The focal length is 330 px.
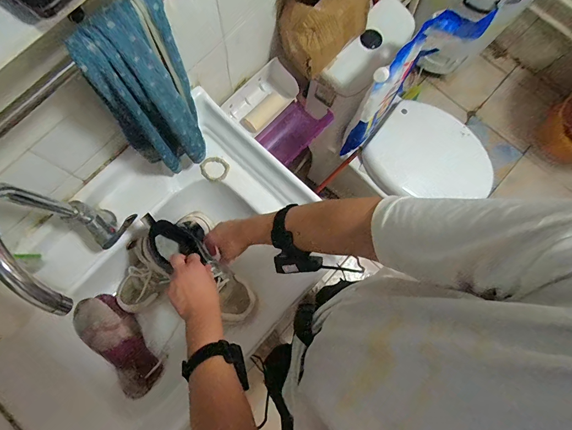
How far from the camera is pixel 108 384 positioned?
634 mm

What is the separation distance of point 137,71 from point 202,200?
383mm

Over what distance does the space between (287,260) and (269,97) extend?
23.71 inches

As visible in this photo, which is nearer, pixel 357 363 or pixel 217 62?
pixel 357 363

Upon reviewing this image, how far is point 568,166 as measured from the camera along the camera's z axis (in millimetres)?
1392

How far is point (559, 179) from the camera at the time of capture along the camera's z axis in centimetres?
145.0

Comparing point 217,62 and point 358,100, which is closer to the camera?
point 217,62

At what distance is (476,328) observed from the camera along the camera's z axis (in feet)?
0.860

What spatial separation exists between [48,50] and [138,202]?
0.354 m

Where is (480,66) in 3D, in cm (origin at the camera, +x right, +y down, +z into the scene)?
(92.9, -71.4, 164.2)

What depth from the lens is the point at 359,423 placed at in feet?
0.971

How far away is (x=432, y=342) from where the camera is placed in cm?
29.1

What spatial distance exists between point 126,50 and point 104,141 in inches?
10.88

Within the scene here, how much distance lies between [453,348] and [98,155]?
2.071 feet

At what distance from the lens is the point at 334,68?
2.773 feet

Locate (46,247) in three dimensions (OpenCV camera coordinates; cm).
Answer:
(-50.7, 6.8, 66.1)

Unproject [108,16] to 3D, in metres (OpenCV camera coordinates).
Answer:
(-0.192, -0.213, 0.340)

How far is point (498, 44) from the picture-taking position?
1470 mm

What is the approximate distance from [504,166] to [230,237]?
1.491 meters

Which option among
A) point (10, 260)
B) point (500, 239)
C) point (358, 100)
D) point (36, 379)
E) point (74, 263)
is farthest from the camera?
point (358, 100)

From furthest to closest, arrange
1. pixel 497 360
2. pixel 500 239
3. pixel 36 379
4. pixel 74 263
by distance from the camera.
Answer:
pixel 74 263 > pixel 36 379 > pixel 500 239 > pixel 497 360

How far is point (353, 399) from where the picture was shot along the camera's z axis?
1.060 ft

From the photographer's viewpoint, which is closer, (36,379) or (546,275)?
(546,275)
